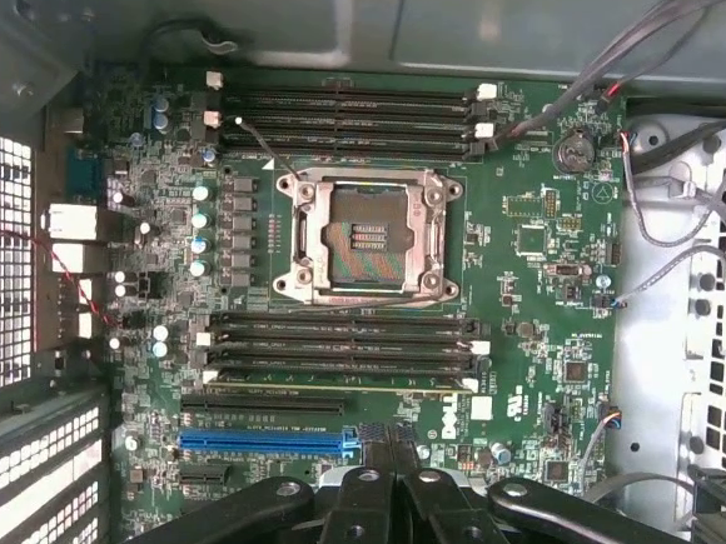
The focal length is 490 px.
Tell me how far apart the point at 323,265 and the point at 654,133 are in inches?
8.44

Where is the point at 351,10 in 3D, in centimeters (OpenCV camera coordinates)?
(-0.5, -11.6, 22.1)

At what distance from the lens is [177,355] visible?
27.7cm

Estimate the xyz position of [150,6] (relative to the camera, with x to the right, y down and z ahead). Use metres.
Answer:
(-0.095, -0.119, 0.223)

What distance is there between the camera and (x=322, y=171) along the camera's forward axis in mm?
275

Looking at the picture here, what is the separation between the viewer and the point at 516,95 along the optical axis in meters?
0.28

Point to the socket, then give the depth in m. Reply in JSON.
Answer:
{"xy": [368, 238], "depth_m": 0.276}

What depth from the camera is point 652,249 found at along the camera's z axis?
295 millimetres

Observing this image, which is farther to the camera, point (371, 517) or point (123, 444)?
point (123, 444)

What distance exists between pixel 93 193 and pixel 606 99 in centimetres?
28.0

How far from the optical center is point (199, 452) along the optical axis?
278 millimetres

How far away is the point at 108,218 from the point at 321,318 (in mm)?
124

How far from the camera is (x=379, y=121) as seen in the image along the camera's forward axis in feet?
0.91

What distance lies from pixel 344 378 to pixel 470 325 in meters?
0.08

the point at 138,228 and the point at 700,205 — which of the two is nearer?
the point at 138,228

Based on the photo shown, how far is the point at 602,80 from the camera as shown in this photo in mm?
275

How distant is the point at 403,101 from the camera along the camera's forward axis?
276 millimetres

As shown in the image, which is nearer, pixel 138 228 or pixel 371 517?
pixel 371 517
